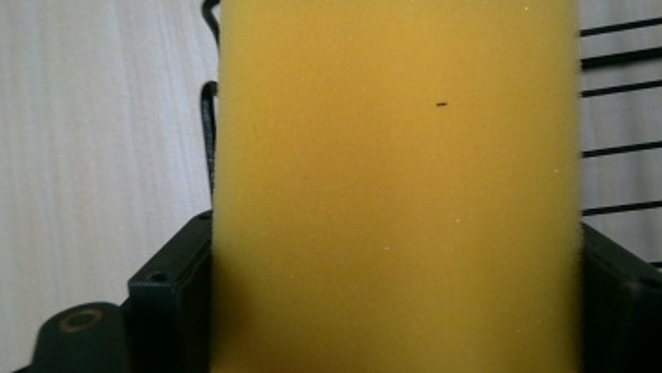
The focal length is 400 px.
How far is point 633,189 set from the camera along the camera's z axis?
0.478 feet

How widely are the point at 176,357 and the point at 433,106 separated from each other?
0.06 meters

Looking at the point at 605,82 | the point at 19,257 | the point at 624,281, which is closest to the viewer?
the point at 624,281

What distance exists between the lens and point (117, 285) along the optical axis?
0.561 feet

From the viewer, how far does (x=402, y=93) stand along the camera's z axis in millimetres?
63

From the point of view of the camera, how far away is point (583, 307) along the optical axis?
0.226 ft

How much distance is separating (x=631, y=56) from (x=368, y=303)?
0.15m

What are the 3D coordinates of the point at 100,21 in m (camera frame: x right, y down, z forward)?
(-0.099, -0.071, 0.177)

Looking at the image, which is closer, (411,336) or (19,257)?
(411,336)

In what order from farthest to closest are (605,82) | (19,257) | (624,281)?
(19,257), (605,82), (624,281)

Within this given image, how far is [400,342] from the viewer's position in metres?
0.06

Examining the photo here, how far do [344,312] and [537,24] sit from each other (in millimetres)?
55

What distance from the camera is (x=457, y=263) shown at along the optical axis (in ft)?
0.20

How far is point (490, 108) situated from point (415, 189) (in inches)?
0.68

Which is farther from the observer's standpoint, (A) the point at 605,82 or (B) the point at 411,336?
(A) the point at 605,82

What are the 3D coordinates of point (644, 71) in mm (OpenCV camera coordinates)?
(117, -43, 147)

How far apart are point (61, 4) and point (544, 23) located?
0.20 metres

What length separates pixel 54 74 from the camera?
0.18m

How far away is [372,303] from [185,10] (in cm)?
15.8

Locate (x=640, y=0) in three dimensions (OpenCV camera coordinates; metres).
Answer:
(0.116, -0.069, 0.148)

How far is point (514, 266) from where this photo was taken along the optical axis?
0.06 m

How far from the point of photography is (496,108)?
6.2cm

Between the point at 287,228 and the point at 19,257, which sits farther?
the point at 19,257
